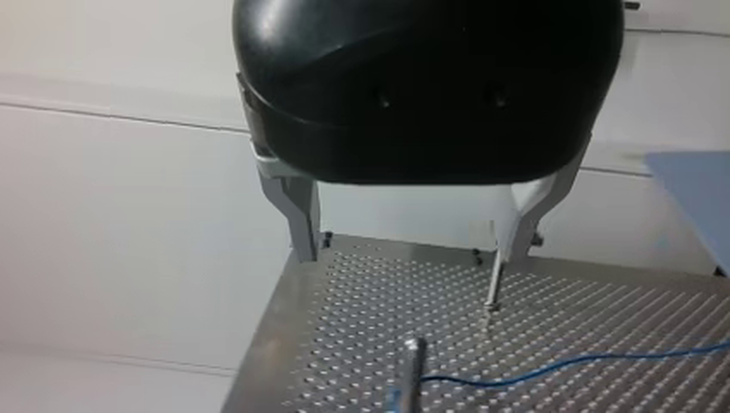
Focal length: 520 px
* **depth to the point at [205, 138]:** 4 feet.
* **the point at [81, 326] camera distance:** 5 feet.
* **distance to the point at [109, 243] minus distance to the point at [620, 315]:** 2 feet.
* **the point at [37, 367] depth:** 5 feet.
* **the point at [80, 267] camera distance:** 4 feet.
* **3D dist the point at [37, 367] to the point at [205, 138]:** 3 feet.
